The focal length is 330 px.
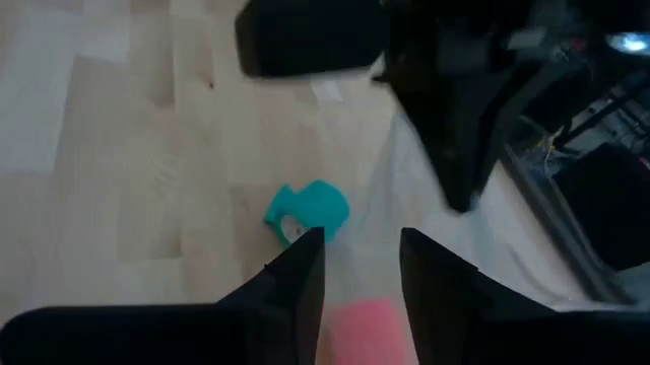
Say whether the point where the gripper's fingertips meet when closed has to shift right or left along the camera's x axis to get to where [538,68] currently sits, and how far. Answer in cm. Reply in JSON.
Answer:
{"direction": "right", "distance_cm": 7.7}

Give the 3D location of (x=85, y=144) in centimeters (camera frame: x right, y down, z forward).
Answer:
(-19.5, -3.2, 26.4)

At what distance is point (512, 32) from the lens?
126 millimetres

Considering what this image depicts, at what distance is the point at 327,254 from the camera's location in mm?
307

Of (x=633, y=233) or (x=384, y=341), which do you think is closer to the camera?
(x=384, y=341)

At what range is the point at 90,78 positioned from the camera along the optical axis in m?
0.301

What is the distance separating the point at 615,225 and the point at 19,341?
7.254 feet

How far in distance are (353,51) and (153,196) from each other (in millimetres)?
230

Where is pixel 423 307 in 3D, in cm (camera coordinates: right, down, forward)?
(2.4, 3.0, 8.1)

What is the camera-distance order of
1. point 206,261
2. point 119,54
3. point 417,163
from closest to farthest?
point 206,261 → point 119,54 → point 417,163

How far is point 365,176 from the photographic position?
1.291 feet

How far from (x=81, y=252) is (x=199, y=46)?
273 millimetres

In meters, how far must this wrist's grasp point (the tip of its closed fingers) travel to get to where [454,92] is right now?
0.071

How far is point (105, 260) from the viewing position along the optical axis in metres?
0.224

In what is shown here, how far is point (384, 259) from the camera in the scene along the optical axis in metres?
0.335

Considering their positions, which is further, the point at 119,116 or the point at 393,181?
the point at 393,181

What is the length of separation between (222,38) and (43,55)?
0.191 meters

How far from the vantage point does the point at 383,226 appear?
36.1 centimetres

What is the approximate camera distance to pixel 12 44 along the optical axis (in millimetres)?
285

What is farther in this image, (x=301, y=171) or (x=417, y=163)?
(x=417, y=163)

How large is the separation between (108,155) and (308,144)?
0.643 feet

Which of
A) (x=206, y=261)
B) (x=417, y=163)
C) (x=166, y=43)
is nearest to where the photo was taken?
(x=206, y=261)

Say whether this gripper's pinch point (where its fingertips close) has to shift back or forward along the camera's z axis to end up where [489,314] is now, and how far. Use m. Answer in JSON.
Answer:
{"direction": "back", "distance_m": 0.054}

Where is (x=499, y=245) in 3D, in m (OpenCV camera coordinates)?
(0.229, 0.082, 0.436)

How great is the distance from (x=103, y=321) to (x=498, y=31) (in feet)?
0.477

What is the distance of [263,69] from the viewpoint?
9.4cm

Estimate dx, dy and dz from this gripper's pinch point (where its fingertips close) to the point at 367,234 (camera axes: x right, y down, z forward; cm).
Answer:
(3.1, 3.4, 23.5)
